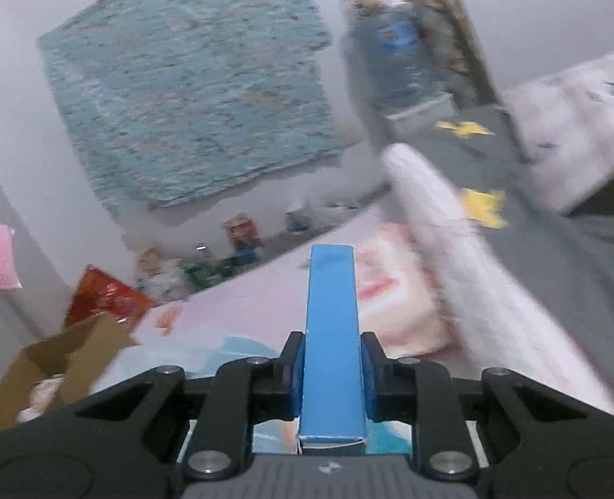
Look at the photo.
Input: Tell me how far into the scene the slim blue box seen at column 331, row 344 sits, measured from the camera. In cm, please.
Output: 11.8 centimetres
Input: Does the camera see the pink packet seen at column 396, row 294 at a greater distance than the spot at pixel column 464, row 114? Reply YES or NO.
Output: NO
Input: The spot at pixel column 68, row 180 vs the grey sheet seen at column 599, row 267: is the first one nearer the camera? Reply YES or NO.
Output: NO
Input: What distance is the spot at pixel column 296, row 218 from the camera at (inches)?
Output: 73.6 inches
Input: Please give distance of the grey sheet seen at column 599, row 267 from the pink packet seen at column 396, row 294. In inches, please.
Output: 6.8 inches
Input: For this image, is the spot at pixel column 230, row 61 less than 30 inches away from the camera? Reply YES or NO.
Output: NO
